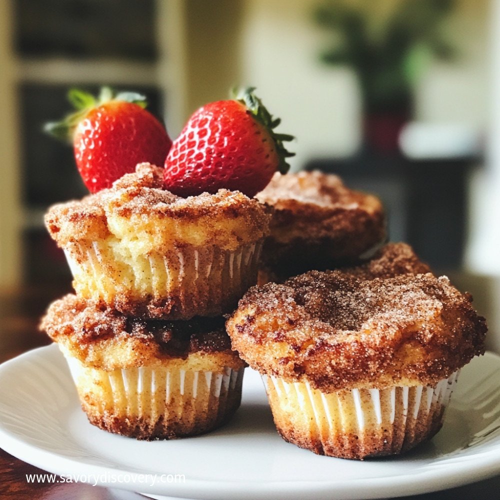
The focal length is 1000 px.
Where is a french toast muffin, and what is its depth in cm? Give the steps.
Location: (358, 356)
Opposite edges: (232, 346), (480, 354)
Apparent size = sqrt((480 - 232)^2 + (354 - 346)^2) = 248 px
Actual size: about 7.4 cm
Distance from the camera = focal length * actual size / apparent size = 1000 * 7.4 / 248 = 29.8 cm
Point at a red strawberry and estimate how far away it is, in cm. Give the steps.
Location: (226, 149)
Opposite edges: (165, 175), (279, 122)
Apparent size = sqrt((279 - 165)^2 + (175 - 122)^2) = 126 px
Actual size: about 4.1 cm
Distance from the camera = focal length * actual size / apparent size = 1000 * 4.1 / 126 = 32.5 cm
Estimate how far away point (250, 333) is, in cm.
30.1
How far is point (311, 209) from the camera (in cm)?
37.7
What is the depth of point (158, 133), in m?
0.36
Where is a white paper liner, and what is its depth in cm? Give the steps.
Location: (166, 278)
Opposite edges: (73, 275), (256, 279)
Apparent size = sqrt((256 - 73)^2 + (279 - 275)^2) = 183 px
Actual size: about 5.9 cm
Distance from the camera = focal length * actual size / apparent size = 1000 * 5.9 / 183 = 32.2 cm
